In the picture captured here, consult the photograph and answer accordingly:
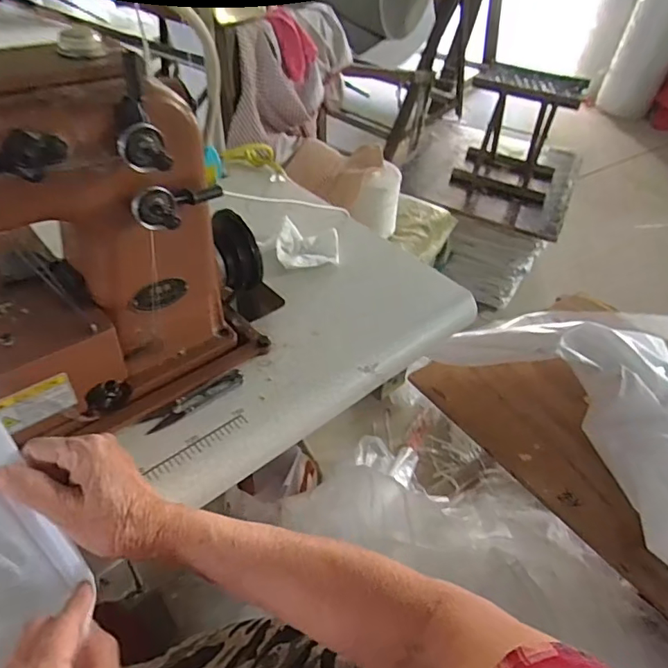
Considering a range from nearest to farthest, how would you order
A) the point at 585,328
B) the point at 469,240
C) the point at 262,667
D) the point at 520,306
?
the point at 262,667
the point at 585,328
the point at 469,240
the point at 520,306

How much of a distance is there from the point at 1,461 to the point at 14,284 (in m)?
0.170

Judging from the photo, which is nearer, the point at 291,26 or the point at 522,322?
the point at 522,322

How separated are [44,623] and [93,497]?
7.6 cm

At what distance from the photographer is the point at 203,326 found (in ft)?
1.674

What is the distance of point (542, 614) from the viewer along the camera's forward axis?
2.078ft

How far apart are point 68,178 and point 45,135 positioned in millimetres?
44

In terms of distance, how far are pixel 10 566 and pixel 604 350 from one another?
69.6 centimetres

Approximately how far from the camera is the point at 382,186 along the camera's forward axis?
1172mm

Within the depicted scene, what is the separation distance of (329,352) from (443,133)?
1.793 m

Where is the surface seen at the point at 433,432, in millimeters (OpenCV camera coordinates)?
(266, 264, 1342)

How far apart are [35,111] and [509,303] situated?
5.674 ft

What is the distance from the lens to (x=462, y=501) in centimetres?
119.8

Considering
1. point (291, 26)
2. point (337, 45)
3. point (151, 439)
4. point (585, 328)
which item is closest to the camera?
point (151, 439)

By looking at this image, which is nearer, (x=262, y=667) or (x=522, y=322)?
(x=262, y=667)

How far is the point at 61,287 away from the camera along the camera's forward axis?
427 mm

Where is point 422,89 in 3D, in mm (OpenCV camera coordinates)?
(392, -1082, 2226)

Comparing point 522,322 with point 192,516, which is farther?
point 522,322

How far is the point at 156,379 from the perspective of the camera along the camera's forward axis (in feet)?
1.607

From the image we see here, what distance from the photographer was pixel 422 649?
1.055 ft

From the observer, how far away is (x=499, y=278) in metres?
1.730

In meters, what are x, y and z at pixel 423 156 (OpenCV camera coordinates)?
(0.378, -0.746, 2.117)

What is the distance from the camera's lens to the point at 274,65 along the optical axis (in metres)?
1.110
